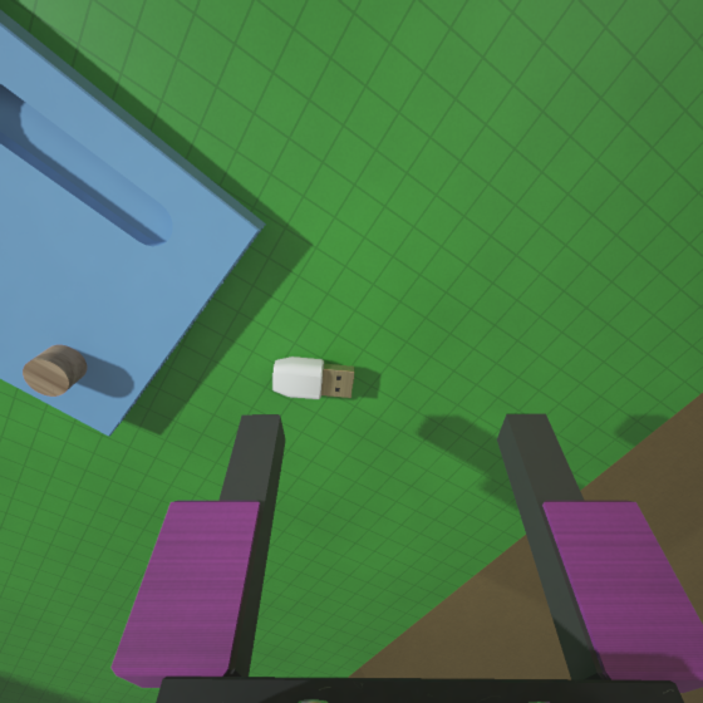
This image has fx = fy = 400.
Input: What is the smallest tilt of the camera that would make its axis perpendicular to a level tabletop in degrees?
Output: 27
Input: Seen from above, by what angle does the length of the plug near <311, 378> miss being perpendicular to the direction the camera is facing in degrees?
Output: 6
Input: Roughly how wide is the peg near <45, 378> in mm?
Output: 15
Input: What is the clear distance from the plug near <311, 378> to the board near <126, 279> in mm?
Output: 32
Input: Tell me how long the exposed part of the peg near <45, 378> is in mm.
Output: 11
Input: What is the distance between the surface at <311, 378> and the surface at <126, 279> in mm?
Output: 70
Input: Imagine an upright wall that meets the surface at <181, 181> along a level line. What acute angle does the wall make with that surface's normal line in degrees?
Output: 0
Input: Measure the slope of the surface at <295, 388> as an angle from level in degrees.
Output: 1
